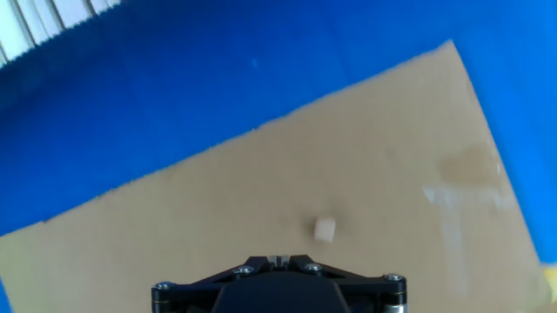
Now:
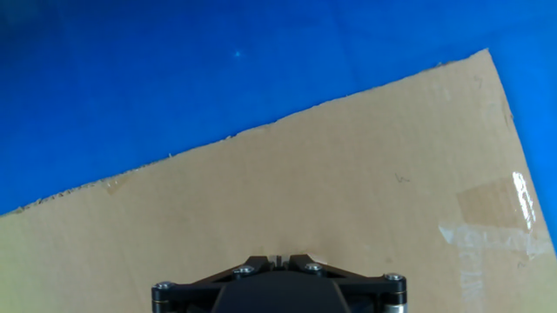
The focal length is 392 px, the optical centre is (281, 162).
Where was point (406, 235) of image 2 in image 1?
[397, 196]
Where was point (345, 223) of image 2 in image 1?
[348, 189]
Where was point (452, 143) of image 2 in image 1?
[430, 119]
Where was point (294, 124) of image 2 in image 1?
[302, 113]
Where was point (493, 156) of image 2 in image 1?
[464, 128]
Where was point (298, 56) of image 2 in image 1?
[302, 59]
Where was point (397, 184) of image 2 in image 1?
[387, 155]
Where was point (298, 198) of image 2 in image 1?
[308, 171]
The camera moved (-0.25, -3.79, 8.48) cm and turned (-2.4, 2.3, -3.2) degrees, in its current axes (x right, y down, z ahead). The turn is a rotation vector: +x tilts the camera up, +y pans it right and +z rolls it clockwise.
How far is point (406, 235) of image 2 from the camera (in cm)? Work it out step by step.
Same point in image 1: (397, 196)
Lens distortion: small
Corrected for the turn = (397, 196) rotated by (2.4, -2.3, 3.2) degrees = (378, 185)
Shift in y = 185 - 235 = -50 px
Pixels from centre = 185 - 162 = 23 px
Depth = (focal length × move down - pixels from centre × move ahead) / shift = (392 × (-3.79) - 23 × 8.48) / (-50) = (-1485.68 - 195.04) / (-50) = -1680.72 / (-50) = 33.6 cm
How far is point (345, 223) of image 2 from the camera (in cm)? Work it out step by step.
Same point in image 1: (348, 189)
Lens distortion: small
Corrected for the turn = (348, 189) rotated by (2.4, -2.3, 3.2) degrees = (331, 176)
Shift in y = 176 - 223 = -47 px
Pixels from centre = 176 - 162 = 14 px
Depth = (focal length × move down - pixels from centre × move ahead) / shift = (392 × (-3.79) - 14 × 8.48) / (-47) = (-1485.68 - 118.72) / (-47) = -1604.4 / (-47) = 34.1 cm
